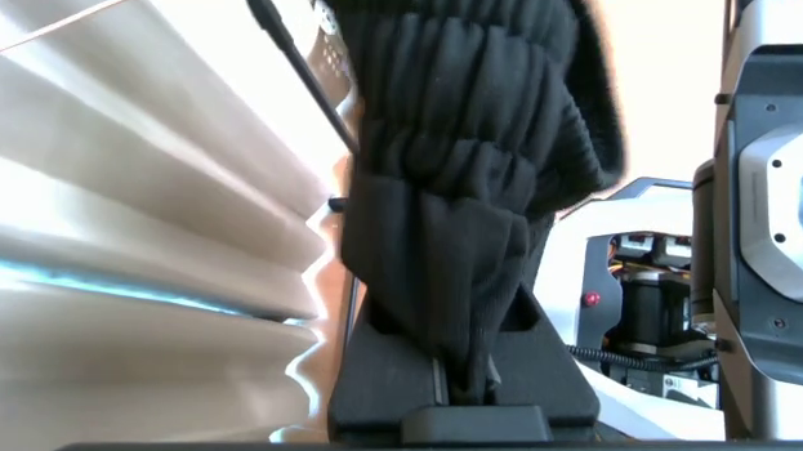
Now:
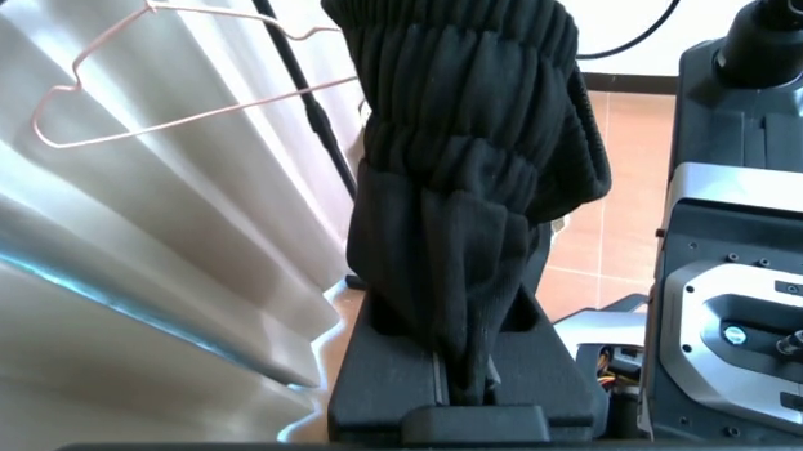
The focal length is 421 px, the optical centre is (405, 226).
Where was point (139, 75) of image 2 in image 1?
out of view
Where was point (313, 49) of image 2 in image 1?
out of view
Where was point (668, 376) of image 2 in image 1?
[754, 275]
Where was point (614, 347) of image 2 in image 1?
[622, 235]
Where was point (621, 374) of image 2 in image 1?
[629, 261]
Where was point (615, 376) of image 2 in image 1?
[622, 264]
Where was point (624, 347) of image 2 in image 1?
[633, 234]
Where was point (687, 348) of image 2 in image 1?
[780, 237]
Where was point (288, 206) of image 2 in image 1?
[247, 130]
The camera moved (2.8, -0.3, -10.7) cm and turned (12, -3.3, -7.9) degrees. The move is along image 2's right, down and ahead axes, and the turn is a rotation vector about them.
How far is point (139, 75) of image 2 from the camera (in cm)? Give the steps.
Match in image 1: out of view, so can't triangulate
Estimated depth ≈ 58.0 cm
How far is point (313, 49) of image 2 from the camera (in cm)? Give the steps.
Match in image 1: out of view, so can't triangulate
Estimated depth ≈ 93.3 cm
